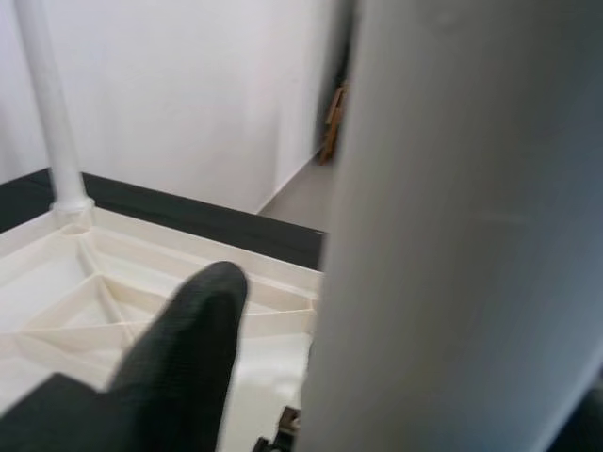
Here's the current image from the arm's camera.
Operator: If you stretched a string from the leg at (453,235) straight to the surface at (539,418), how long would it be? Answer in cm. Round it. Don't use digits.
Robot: Four centimetres
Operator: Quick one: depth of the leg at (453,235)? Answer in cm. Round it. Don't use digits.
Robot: Four centimetres
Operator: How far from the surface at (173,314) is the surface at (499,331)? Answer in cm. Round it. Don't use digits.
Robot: Six centimetres
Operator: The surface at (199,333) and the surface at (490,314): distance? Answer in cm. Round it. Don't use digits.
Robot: Five centimetres
